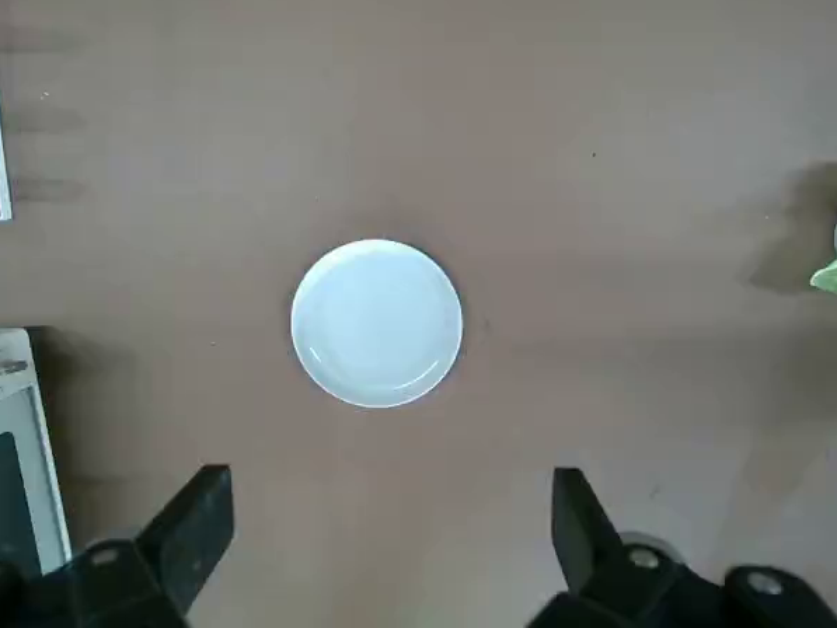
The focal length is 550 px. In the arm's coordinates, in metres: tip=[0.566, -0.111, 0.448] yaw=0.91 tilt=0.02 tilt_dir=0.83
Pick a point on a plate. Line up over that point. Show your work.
Plate: pixel (376, 311)
Spot straight below the gripper: (414, 294)
Offset right in the image ~ -0.042 m
Offset up in the image ~ -0.019 m
Image right, in the arm's axes = (cos(yaw), sin(yaw)) = (cos(0.91), sin(0.91)) = (0.614, 0.790)
Image up, in the arm's axes = (-sin(yaw), cos(yaw)) = (-0.790, 0.614)
Move = offset right * image right + offset up * image up = -0.042 * (0.614, 0.790) + (-0.019) * (-0.790, 0.614) = (-0.011, -0.045) m
Target = tip + move = (0.566, -0.111) + (-0.011, -0.045) = (0.555, -0.156) m
Distance to move = sqrt((-0.011)**2 + (-0.045)**2) = 0.046 m
Lined up already (within 0.02 m)? 0.046 >= 0.02, so no
